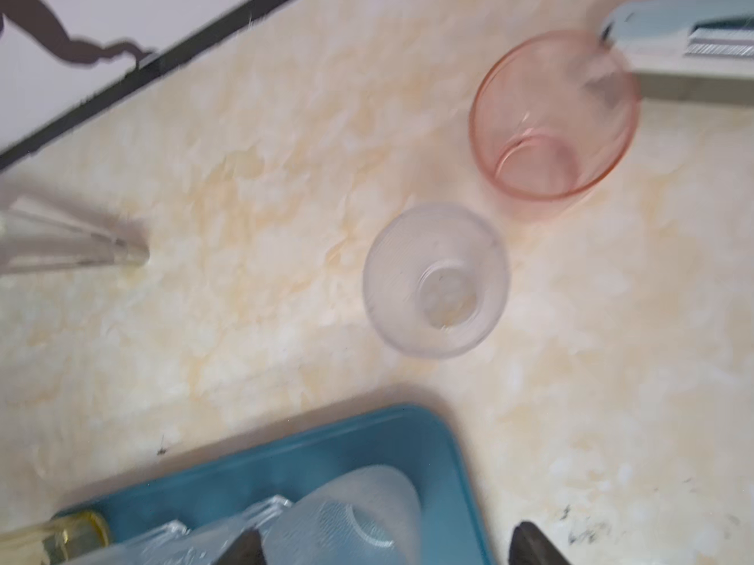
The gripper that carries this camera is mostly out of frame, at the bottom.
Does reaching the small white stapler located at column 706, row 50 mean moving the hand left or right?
right
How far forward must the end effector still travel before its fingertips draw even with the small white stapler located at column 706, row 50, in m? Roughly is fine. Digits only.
0.19
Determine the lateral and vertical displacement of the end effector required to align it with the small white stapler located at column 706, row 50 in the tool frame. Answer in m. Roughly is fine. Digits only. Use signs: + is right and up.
(0.17, 0.12)
